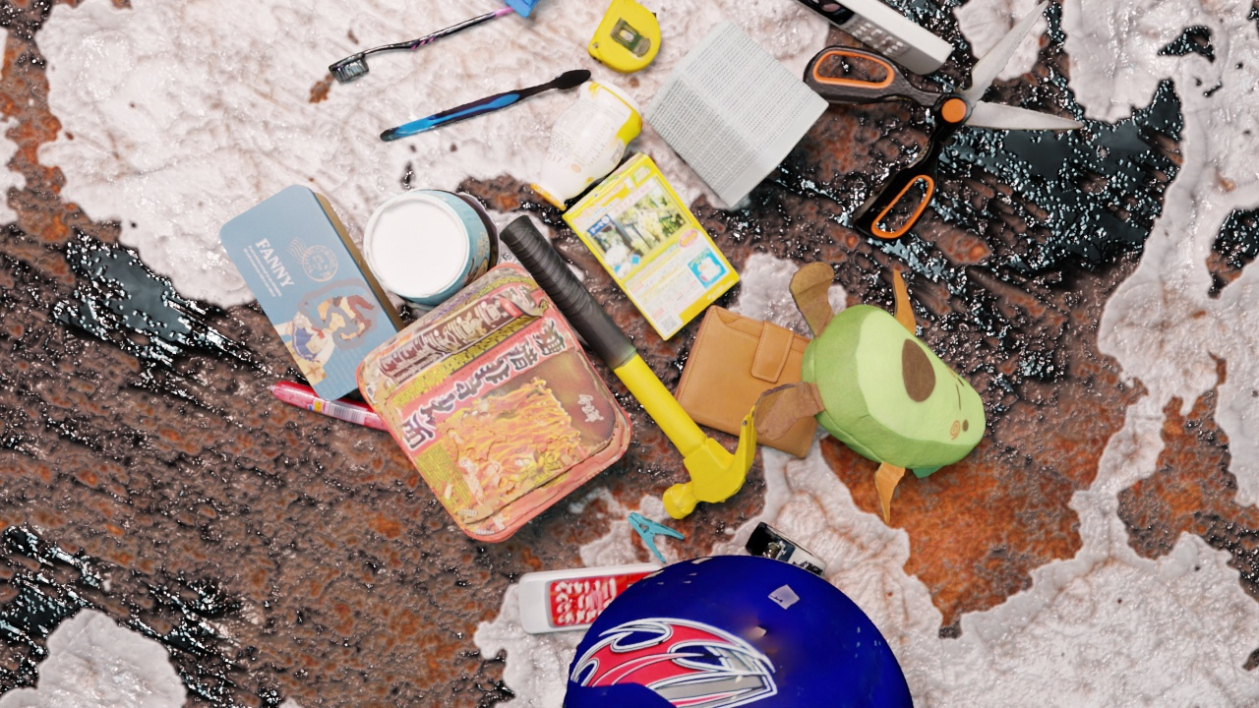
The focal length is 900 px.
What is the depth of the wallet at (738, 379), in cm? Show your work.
Edge pixels: (679, 381), (817, 426)
Real size ~ 13.0 cm
Size in the image = sqrt((817 - 679)**2 + (426 - 381)**2) = 145 px
Distance from the camera = focal length * real size / size in the image = 900 * 13.0 / 145 = 80.7 cm
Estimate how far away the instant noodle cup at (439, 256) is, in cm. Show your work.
Edge pixels: (362, 249), (498, 249)
Real size ~ 11.0 cm
Size in the image = 498 - 362 = 136 px
Distance from the camera = focal length * real size / size in the image = 900 * 11.0 / 136 = 72.8 cm
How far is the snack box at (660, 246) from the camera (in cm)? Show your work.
Edge pixels: (601, 181), (705, 308)
Real size ~ 14.0 cm
Size in the image = sqrt((705 - 601)**2 + (308 - 181)**2) = 164 px
Distance from the camera = focal length * real size / size in the image = 900 * 14.0 / 164 = 76.8 cm
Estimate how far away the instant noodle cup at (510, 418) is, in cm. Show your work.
Edge pixels: (430, 310), (563, 498)
Real size ~ 18.8 cm
Size in the image = sqrt((563 - 430)**2 + (498 - 310)**2) = 230 px
Distance from the camera = focal length * real size / size in the image = 900 * 18.8 / 230 = 73.6 cm
